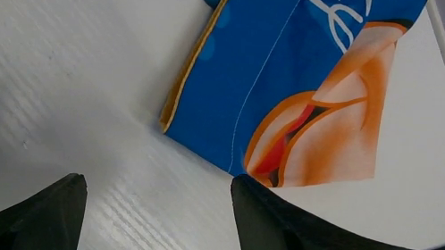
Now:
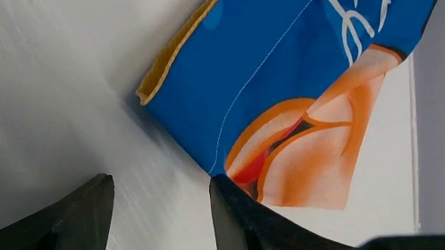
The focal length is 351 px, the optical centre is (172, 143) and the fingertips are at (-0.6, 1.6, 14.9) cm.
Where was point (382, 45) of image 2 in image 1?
[381, 20]
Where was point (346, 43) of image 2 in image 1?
[335, 34]
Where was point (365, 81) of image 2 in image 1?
[373, 55]
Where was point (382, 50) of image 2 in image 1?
[381, 25]
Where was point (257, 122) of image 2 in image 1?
[266, 121]
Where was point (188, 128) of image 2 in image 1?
[204, 141]
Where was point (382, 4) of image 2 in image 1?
out of view
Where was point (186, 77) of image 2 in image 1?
[194, 102]
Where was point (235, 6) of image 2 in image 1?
[224, 35]
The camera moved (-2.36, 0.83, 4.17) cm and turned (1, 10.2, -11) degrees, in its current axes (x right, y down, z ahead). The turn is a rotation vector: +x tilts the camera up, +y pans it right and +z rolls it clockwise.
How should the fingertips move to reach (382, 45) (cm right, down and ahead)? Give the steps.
Match in image 1: (381, 20)
Lens distortion: small
With the camera's turn undone = (381, 20) rotated by (-1, -10.2, 11) degrees = (320, 70)
Shift in x = 320 - 382 = -62 px
Pixels from centre = 320 - 172 = 148 px
Depth = (focal length · move right - pixels from centre · move ahead) / shift = (351 · (-2.36) - 148 · 4.17) / (-62) = (-828.36 - 617.16) / (-62) = -1445.52 / (-62) = 23.3 cm
Right of the camera ≈ 14.2 cm
Down from the camera ≈ -6.6 cm
From the fingertips = (right, down, depth) - fingertips = (14.2, -6.6, 23.3) - (-0.6, 1.6, 14.9) = (14.8, -8.2, 8.4) cm
Between the fingers? no
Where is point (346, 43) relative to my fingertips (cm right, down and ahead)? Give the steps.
Match in image 1: (335, 34)
Lens distortion: small
With the camera's turn undone = (335, 34) rotated by (-1, -10.2, 11) degrees = (279, 73)
Shift in x = 279 - 346 = -67 px
Pixels from centre = 279 - 172 = 107 px
Depth = (focal length · move right - pixels from centre · move ahead) / shift = (351 · (-2.36) - 107 · 4.17) / (-67) = (-828.36 - 446.19) / (-67) = -1274.55 / (-67) = 19.0 cm
Right of the camera = (x - centre x) · depth / focal length = (346 - 172) · 19.0 / 351 = 9.4 cm
Down from the camera = (y - centre y) · depth / focal length = (43 - 143) · 19.0 / 351 = -5.4 cm
From the fingertips = (right, down, depth) - fingertips = (9.4, -5.4, 19.0) - (-0.6, 1.6, 14.9) = (10.0, -7.0, 4.1) cm
Between the fingers? no
